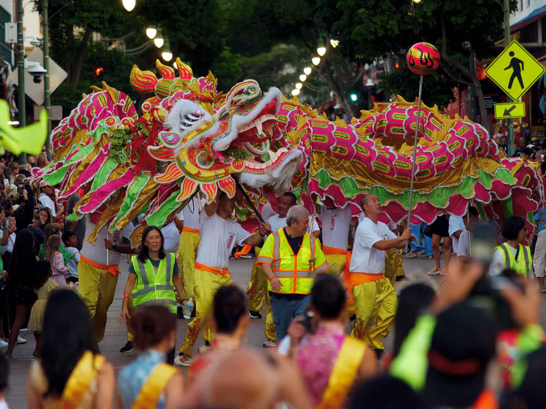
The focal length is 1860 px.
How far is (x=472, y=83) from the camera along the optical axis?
45.2 metres

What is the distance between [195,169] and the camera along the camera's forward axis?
1867cm

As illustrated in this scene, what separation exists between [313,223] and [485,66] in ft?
106

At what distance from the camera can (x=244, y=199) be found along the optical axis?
65.5 feet

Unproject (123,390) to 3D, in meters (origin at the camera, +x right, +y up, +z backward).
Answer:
(-0.69, -0.86, -8.59)

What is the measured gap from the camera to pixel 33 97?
40.4 m

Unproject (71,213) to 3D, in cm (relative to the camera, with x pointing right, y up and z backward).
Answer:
(-228, -11, -2102)

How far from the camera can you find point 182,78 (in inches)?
791

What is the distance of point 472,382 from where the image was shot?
6.47 metres

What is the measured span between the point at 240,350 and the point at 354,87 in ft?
243

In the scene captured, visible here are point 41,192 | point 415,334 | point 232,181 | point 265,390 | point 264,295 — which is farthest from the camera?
point 41,192

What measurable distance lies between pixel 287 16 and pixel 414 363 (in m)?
64.5

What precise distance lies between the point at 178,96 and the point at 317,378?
1089 centimetres

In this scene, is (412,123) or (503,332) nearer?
(503,332)

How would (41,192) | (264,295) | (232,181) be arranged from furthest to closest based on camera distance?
(41,192), (264,295), (232,181)

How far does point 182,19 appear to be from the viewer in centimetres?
7250

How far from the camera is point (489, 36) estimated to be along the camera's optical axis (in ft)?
164

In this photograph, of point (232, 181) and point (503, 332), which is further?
point (232, 181)

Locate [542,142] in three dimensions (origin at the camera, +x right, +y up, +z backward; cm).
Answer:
(732, 168, -5050)

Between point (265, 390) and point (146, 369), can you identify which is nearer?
point (265, 390)

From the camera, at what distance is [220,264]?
59.6ft

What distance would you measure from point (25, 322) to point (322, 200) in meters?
4.16

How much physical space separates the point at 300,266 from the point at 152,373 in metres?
8.46
